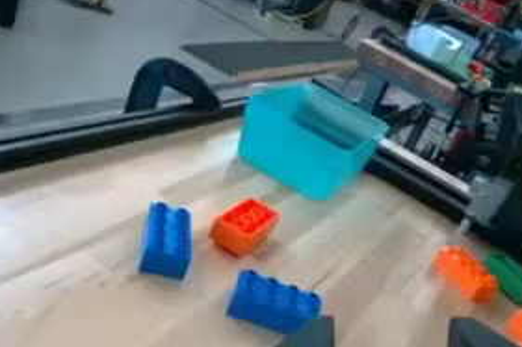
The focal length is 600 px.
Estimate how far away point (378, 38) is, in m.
1.87
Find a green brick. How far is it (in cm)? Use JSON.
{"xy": [517, 284], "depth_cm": 62.9}
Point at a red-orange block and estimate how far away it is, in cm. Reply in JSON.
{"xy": [240, 229], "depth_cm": 47.5}
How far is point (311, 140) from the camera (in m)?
0.61
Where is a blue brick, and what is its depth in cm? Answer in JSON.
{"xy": [166, 257], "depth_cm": 41.1}
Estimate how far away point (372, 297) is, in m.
0.52
